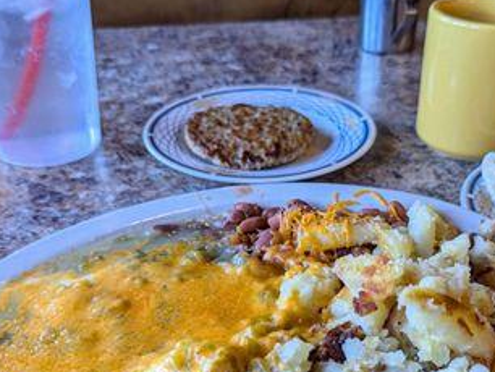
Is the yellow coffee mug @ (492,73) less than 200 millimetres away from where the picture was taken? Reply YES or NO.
NO
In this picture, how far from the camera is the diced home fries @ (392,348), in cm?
Its depth is about 39.8 centimetres.
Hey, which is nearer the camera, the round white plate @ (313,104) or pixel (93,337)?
Going with pixel (93,337).
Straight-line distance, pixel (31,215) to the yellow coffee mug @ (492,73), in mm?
It comes to 287 millimetres.
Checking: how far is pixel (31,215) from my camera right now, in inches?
Roughly 21.5 inches from the viewpoint.
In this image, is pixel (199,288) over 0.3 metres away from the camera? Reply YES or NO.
YES
